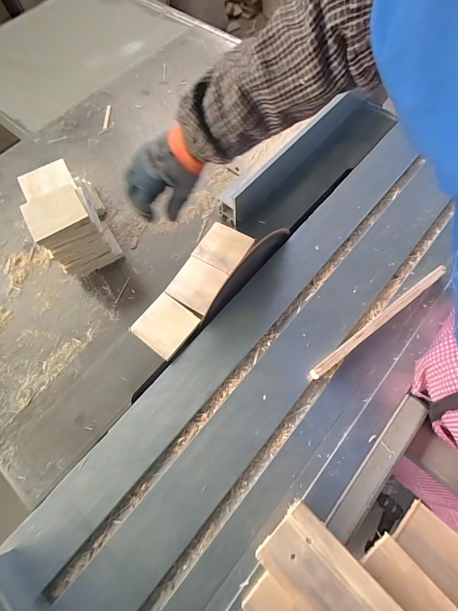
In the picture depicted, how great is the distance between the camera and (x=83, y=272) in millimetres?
583

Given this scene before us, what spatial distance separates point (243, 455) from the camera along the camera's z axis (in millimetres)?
460

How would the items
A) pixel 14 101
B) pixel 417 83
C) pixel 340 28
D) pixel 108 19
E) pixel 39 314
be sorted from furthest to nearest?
pixel 108 19 → pixel 14 101 → pixel 39 314 → pixel 340 28 → pixel 417 83

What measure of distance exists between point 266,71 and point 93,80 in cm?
73.7

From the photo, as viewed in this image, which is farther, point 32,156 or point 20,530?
point 32,156

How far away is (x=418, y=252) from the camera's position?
59.4 cm

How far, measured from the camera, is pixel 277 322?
0.550 meters

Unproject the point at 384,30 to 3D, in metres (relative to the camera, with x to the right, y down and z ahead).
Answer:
(0.115, -0.203, 0.229)

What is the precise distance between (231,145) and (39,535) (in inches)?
23.18

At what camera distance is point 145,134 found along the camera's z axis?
739 millimetres

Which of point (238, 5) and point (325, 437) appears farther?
point (238, 5)

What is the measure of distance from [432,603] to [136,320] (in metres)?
0.544

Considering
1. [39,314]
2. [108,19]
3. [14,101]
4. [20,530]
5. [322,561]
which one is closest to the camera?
[322,561]

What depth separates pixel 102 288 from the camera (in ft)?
1.909

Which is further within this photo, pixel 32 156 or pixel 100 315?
pixel 32 156

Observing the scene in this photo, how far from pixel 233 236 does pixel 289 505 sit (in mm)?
450

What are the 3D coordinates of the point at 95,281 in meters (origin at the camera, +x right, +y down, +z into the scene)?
(-0.252, -0.044, 0.588)

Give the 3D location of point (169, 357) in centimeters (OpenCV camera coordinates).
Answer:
(-9.9, 8.6, 51.5)

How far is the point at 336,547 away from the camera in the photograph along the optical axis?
39.4cm

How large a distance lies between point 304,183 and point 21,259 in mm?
609

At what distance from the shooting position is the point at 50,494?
0.456 meters

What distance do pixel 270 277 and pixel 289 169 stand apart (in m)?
0.262

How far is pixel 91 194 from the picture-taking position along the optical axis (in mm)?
646
